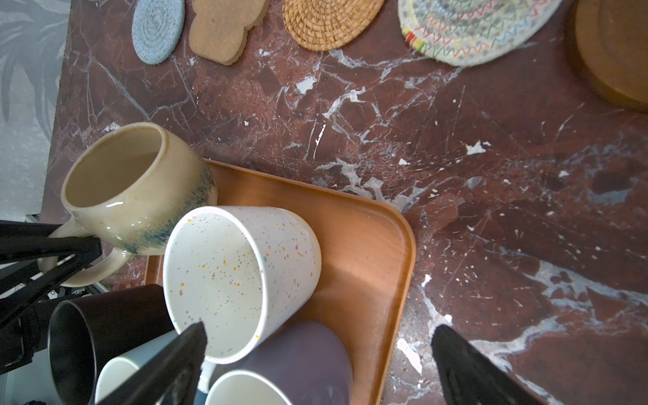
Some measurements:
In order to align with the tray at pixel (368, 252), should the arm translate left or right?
Right.

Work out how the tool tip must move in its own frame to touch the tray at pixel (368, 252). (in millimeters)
Right by 47 mm / down by 35 mm / forward by 94 mm.

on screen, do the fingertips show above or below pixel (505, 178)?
Below.

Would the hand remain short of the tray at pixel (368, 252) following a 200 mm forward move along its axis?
No.

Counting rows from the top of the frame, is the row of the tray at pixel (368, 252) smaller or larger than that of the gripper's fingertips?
Smaller.

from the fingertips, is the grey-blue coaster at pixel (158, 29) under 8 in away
No.

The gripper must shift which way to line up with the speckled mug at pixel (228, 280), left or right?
Left.

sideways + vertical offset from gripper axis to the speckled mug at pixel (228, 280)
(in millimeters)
Left by 73 mm / down by 58 mm.

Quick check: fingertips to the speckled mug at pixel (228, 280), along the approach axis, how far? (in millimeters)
89 mm.

